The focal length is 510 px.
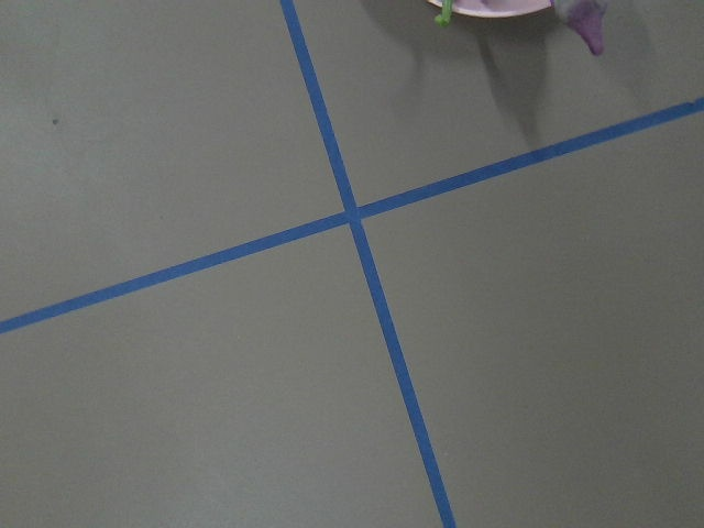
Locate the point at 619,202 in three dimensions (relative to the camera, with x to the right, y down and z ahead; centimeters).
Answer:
(20.5, -4.8, 39.0)

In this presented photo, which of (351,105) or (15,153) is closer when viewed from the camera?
(351,105)

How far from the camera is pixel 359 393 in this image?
0.413 metres

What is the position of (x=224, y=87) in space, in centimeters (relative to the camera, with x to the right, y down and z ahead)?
(-10.4, -14.7, 41.8)

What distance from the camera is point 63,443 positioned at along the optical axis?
43.8 centimetres

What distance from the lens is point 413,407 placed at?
1.341 feet

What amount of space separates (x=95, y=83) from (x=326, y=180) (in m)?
0.214

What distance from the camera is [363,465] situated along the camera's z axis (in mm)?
414

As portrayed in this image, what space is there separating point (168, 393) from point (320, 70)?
11.57 inches

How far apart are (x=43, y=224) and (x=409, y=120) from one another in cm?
32.1

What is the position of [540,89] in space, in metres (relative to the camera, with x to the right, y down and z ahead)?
(0.145, -0.136, 0.394)

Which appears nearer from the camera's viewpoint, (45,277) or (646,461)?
(646,461)

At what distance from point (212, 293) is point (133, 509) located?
0.198 m

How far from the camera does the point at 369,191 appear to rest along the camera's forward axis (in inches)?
16.09

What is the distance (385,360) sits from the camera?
410mm

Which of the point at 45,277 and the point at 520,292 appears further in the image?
the point at 45,277

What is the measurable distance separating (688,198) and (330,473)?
0.351m

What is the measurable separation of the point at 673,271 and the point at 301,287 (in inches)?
11.30

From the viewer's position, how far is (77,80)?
16.96 inches

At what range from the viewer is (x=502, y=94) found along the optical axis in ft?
1.301

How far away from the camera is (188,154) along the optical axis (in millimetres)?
422
